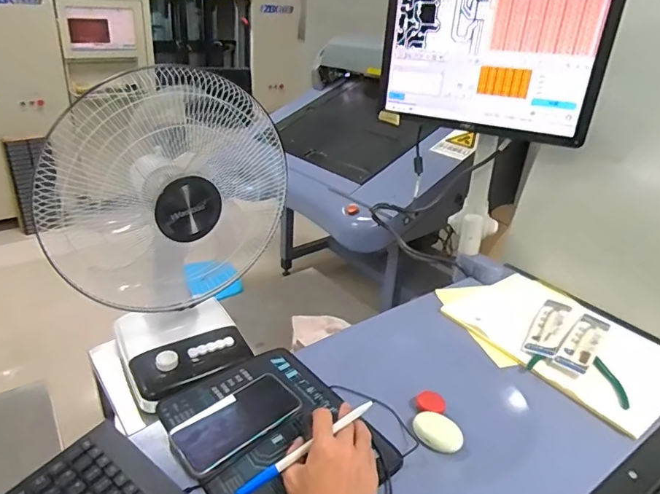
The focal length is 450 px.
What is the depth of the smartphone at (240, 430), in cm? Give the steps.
Edge pixels: (180, 460), (286, 385)
Actual size across the view ≈ 16.5 cm
Apparent size = sqrt((286 - 180)^2 + (460 - 385)^2) = 130 px
Distance = focal length * actual size / apparent size = 450 * 16.5 / 130 = 57.1 cm
